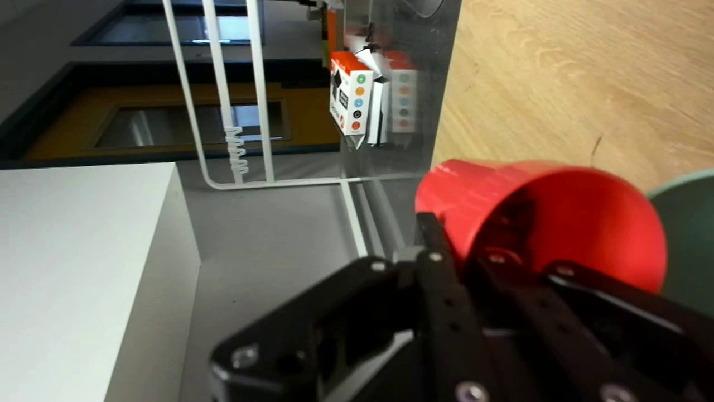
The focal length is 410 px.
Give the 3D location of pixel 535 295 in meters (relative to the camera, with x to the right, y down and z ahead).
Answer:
(0.043, 0.023, 0.101)

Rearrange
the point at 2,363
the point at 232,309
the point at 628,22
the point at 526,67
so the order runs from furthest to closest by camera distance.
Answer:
the point at 232,309
the point at 2,363
the point at 526,67
the point at 628,22

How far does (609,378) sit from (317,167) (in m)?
1.583

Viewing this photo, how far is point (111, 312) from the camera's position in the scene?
28.61 inches

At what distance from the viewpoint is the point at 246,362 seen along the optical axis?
0.084 metres

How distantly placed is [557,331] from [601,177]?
0.085 meters

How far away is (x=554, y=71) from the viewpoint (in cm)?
35.2

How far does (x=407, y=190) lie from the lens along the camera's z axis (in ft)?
2.746

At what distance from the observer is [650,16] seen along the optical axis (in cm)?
26.1

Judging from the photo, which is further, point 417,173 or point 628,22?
point 417,173

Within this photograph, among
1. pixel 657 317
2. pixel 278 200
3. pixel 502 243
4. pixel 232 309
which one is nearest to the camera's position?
pixel 657 317

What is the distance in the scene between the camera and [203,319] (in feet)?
3.646

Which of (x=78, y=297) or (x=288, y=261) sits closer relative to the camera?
(x=78, y=297)

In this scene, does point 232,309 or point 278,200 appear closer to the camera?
point 232,309

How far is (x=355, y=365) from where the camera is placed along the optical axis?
0.115 m

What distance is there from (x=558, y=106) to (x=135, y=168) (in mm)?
969

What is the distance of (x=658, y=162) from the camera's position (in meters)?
0.266

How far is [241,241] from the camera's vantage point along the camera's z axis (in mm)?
1314

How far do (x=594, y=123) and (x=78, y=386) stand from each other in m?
0.772

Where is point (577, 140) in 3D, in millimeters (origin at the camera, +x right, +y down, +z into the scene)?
(177, -50, 334)

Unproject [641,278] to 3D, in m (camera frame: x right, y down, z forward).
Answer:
(0.104, 0.028, 0.151)

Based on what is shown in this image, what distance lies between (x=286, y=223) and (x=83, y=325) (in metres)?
0.724

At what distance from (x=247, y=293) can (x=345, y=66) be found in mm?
682
